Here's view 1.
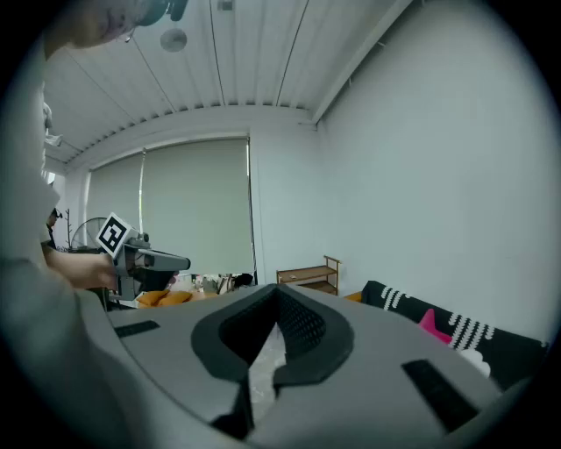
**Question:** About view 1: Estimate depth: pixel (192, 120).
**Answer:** Around 4.8 feet.

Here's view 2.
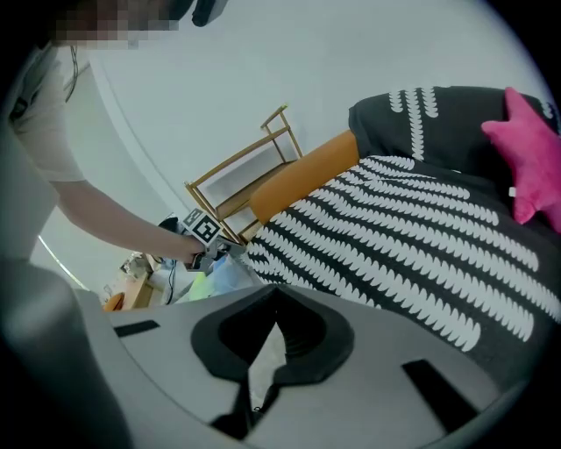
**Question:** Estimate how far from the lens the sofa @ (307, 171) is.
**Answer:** Around 1.4 feet.

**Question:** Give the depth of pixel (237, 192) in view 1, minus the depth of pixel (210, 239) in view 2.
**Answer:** 4.8 feet.

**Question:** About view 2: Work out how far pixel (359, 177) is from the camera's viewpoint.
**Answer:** Around 1.4 feet.

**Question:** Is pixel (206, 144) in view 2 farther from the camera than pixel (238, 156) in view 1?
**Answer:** No.

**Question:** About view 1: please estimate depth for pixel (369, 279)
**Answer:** Around 3.8 feet.

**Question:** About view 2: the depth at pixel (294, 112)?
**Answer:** Around 2.6 feet.

